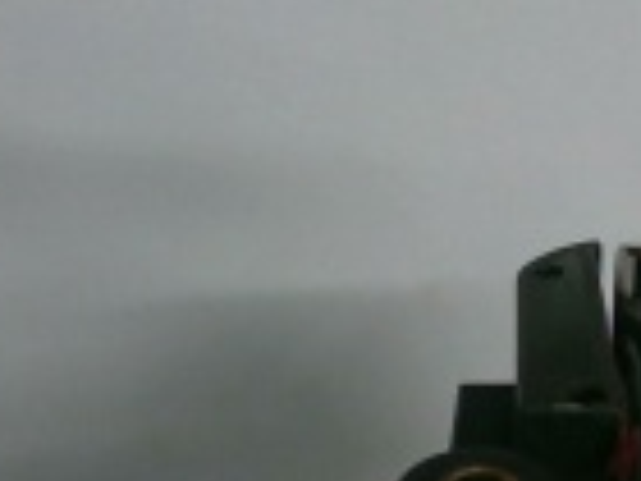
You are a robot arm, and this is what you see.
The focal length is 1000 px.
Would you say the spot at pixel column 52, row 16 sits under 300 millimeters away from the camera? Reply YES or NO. YES
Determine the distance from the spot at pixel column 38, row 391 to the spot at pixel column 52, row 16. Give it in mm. Approximately 55 millimeters.
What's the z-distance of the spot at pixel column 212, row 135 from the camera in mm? Maybe 145 millimeters.
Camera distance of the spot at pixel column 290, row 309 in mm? 134 millimeters from the camera.
